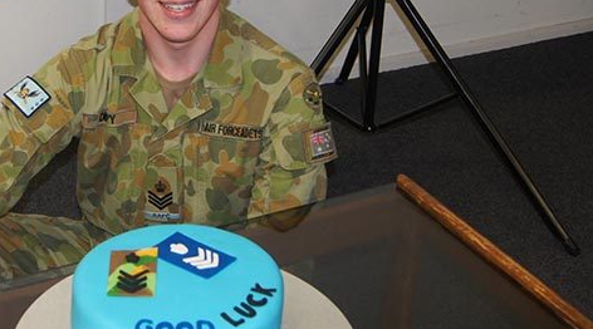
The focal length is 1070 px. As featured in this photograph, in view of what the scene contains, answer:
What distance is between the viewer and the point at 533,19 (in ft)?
11.3

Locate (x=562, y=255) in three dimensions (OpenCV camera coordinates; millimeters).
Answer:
(585, 200, 2376)

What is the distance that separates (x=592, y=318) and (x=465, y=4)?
4.42 ft

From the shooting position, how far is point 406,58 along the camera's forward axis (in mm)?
3213

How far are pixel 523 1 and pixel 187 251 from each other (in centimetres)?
242

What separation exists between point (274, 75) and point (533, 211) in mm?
1053

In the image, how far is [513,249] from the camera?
239 centimetres

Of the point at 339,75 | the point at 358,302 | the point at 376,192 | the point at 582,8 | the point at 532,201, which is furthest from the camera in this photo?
the point at 582,8

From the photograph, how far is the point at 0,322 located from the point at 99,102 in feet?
1.65

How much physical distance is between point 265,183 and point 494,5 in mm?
1824

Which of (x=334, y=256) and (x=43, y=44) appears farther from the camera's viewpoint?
(x=43, y=44)

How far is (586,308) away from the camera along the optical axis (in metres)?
2.21

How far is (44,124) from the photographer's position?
5.23 feet

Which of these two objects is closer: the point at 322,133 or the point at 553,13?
the point at 322,133

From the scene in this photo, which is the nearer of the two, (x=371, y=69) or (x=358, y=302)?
(x=358, y=302)

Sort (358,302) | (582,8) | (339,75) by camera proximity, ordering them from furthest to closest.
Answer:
1. (582,8)
2. (339,75)
3. (358,302)

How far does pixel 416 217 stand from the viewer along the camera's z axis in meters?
1.58

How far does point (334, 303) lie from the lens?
4.36 ft

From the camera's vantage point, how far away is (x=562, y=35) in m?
3.53

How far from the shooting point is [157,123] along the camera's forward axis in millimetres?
1708

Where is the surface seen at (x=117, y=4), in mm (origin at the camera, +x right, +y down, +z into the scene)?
(-429, -384, 2549)

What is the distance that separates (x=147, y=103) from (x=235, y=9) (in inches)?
44.8

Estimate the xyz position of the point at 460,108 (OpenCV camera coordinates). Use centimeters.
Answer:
(45, -16, 298)
